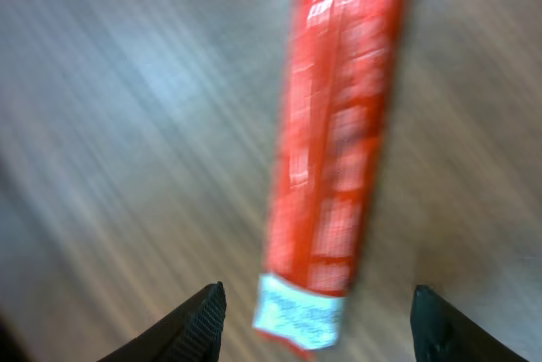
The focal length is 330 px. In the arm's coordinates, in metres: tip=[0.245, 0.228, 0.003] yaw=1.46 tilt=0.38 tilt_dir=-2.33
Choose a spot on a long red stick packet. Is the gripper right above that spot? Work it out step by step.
Long red stick packet: pixel (345, 29)
Going straight down, the gripper lands at: (325, 283)
Offset right in the image ≈ 0.005 m
Offset up in the image ≈ 0.075 m
Image right, in the arm's axes = (cos(yaw), sin(yaw)) = (cos(1.46), sin(1.46)) = (0.111, 0.994)
Image up, in the arm's axes = (-sin(yaw), cos(yaw)) = (-0.994, 0.111)
Move = offset right × image right + offset up × image up = 0.005 × (0.111, 0.994) + 0.075 × (-0.994, 0.111) = (-0.074, 0.013) m
Goal = tip + move = (0.245, 0.228) + (-0.074, 0.013) = (0.171, 0.241) m
Length of the move = √((-0.074)² + 0.013²) = 0.075 m
Lined up (within 0.02 m)? 0.075 ≥ 0.02, so no
